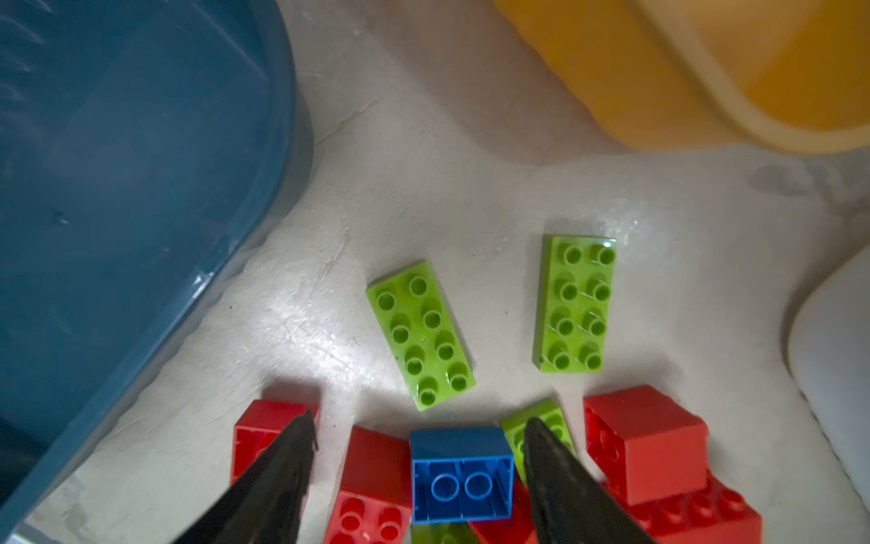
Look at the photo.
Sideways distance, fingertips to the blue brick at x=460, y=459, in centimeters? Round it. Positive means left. -2
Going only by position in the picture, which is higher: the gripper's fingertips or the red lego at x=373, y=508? the gripper's fingertips
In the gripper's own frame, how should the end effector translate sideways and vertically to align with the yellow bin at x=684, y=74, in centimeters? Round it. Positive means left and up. (-7, +9)
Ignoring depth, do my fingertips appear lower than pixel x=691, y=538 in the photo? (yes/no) no
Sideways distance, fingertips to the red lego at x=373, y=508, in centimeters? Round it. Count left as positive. +2
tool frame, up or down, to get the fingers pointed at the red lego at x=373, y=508 down
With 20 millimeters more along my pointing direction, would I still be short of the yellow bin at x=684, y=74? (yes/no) yes
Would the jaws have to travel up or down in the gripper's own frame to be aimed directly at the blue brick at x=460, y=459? down
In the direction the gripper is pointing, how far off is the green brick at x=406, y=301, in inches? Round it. 2
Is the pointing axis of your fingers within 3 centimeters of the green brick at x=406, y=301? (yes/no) yes
